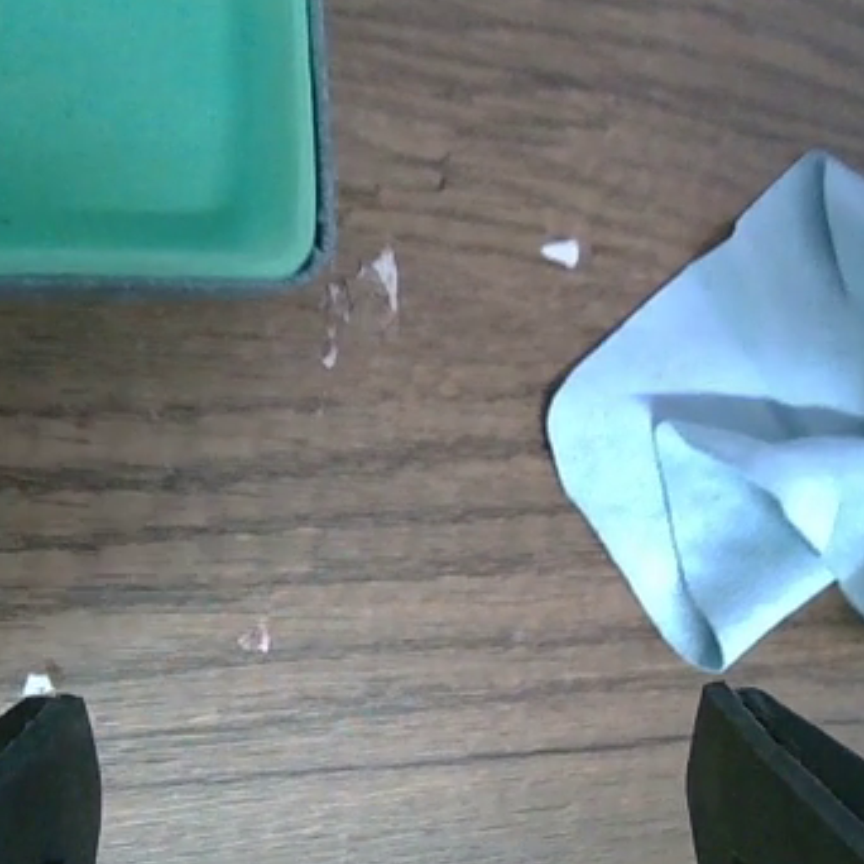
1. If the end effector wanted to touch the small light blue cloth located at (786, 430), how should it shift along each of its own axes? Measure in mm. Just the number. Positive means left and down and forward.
(-83, 23, 112)
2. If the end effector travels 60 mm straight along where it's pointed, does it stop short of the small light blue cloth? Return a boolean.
true
